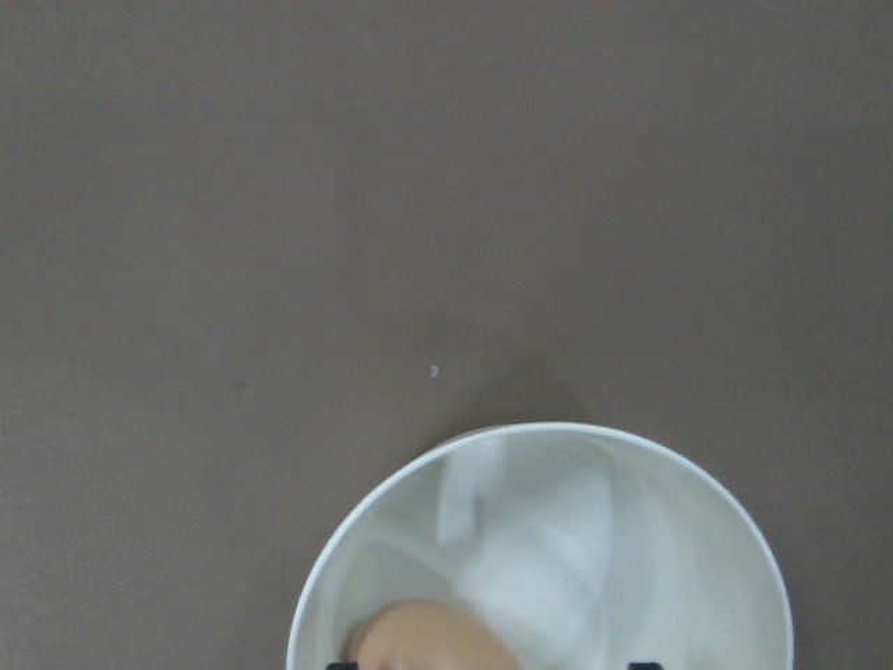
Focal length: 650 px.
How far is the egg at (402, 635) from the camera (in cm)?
19.6
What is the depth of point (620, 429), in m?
0.196
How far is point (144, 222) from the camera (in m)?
0.180
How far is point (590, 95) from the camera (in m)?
0.183
